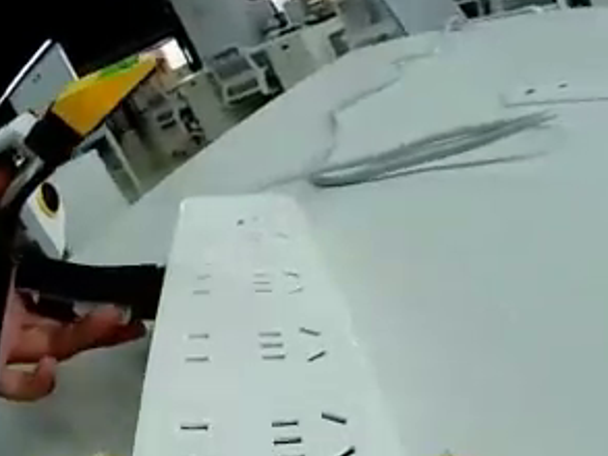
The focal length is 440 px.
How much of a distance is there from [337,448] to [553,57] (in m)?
0.532

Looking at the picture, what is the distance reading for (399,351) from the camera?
6.70 inches

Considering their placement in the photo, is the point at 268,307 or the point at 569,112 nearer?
the point at 268,307

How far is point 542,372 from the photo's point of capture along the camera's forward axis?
0.132 meters

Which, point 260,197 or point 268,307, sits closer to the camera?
point 268,307

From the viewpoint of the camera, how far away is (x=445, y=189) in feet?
0.889

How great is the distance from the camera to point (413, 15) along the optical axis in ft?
3.834

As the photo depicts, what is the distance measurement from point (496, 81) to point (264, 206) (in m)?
0.326

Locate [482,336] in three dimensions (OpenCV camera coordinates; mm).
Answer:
(71, 41, 159)

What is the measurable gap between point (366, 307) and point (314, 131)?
0.338 meters

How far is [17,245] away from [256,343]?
0.148 metres

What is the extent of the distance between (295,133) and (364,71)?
0.281 m

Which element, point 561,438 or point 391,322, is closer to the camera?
point 561,438

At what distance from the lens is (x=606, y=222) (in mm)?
180

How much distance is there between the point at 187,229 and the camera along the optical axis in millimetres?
227

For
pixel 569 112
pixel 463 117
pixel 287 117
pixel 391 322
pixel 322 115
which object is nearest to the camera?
pixel 391 322

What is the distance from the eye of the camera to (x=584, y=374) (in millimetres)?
123

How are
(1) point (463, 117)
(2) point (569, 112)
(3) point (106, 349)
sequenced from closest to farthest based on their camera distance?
(3) point (106, 349)
(2) point (569, 112)
(1) point (463, 117)

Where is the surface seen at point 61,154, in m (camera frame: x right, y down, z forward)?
(-0.103, -0.034, 0.166)

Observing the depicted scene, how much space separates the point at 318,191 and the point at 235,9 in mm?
6669

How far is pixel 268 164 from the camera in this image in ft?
1.496

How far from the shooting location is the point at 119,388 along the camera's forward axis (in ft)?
0.712

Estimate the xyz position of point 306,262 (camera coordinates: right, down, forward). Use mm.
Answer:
(1, 15, 188)
